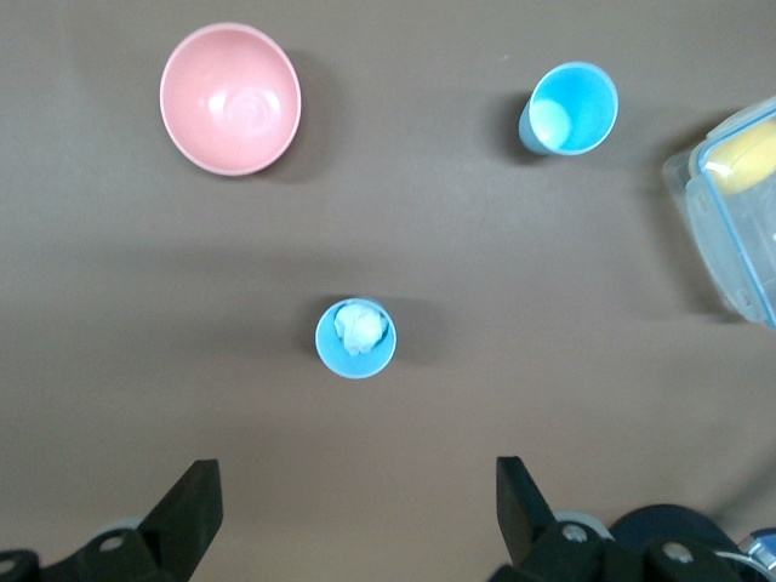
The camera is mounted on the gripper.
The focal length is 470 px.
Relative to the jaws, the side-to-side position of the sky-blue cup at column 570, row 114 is 19.6 cm right.
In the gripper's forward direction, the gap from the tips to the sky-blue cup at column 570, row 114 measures 33.3 cm.
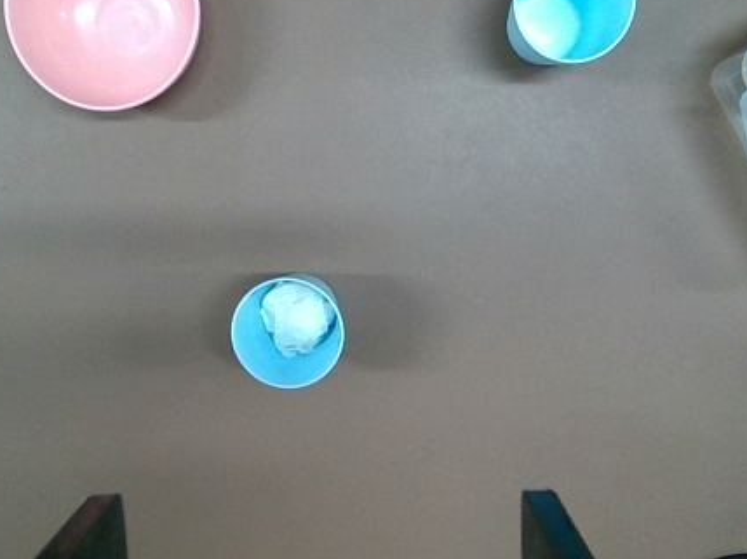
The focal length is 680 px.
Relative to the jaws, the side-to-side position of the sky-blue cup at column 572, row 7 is 16.2 cm right.
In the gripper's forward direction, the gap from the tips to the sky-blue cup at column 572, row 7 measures 35.1 cm.
